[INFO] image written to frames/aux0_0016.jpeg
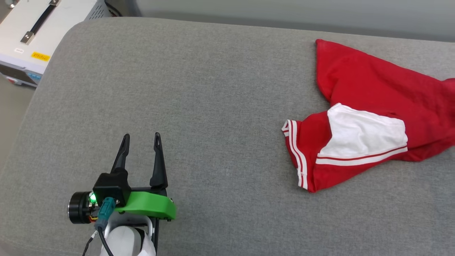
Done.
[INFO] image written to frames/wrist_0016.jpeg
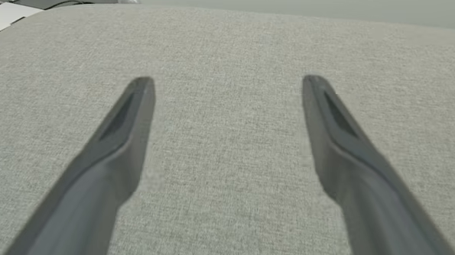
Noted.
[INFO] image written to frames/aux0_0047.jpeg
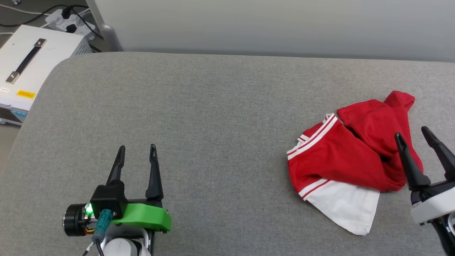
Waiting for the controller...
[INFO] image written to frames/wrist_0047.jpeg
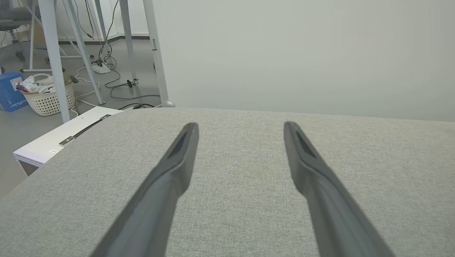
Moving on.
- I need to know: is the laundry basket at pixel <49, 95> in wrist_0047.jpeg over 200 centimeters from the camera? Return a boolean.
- False
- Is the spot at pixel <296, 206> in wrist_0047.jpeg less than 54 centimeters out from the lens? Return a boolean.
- True
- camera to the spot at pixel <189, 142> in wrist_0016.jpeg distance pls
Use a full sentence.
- The spot at pixel <189, 142> in wrist_0016.jpeg has a depth from the camera of 25.8 centimeters.
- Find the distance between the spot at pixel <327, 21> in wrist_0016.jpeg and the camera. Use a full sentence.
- In camera coordinates, the spot at pixel <327, 21> in wrist_0016.jpeg has a depth of 40.4 centimeters.
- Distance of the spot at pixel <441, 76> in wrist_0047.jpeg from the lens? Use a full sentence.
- From the lens, the spot at pixel <441, 76> in wrist_0047.jpeg is about 53.9 centimeters away.
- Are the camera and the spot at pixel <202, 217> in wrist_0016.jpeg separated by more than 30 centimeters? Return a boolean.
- False
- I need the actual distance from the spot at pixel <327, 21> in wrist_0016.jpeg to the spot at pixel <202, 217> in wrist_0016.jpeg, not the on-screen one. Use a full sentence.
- The Euclidean distance from the spot at pixel <327, 21> in wrist_0016.jpeg to the spot at pixel <202, 217> in wrist_0016.jpeg measures 27.8 centimeters.
